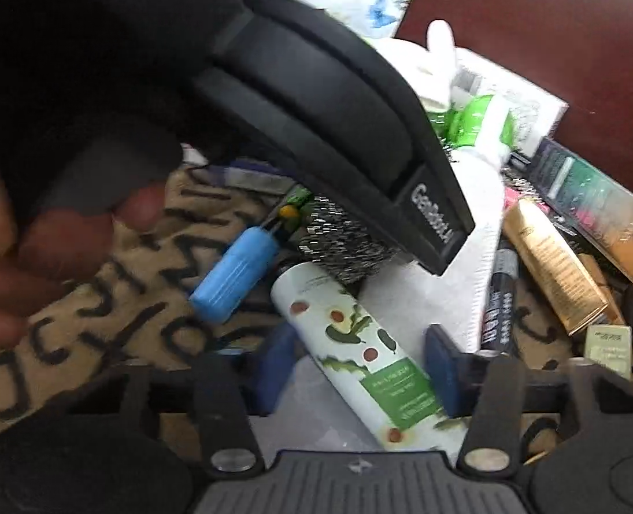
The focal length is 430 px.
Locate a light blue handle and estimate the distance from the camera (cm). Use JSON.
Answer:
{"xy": [233, 277], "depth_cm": 16.8}

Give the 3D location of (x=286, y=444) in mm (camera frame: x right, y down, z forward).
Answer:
(-11, 63, 135)

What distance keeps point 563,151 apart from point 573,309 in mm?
133

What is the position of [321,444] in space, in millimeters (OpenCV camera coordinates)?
(1, 63, 135)

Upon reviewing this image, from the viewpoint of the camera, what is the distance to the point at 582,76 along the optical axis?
0.870ft

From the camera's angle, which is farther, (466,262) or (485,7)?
(485,7)

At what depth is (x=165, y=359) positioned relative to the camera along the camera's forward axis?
0.152 meters

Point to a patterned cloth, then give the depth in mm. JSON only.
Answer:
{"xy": [129, 318], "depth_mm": 160}

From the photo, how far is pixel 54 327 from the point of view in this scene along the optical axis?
0.147 m

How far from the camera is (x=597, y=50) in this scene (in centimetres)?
24.7

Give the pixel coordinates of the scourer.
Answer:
(343, 248)

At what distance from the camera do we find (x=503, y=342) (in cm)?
16.6

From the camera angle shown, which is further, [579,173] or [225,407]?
[579,173]

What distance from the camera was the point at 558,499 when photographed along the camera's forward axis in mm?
44

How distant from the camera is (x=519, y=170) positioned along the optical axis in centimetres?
29.6

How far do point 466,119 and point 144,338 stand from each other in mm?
224

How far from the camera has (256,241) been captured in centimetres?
17.7

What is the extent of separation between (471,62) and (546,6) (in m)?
0.084

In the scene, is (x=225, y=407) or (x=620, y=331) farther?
(x=620, y=331)

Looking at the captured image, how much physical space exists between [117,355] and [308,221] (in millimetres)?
98
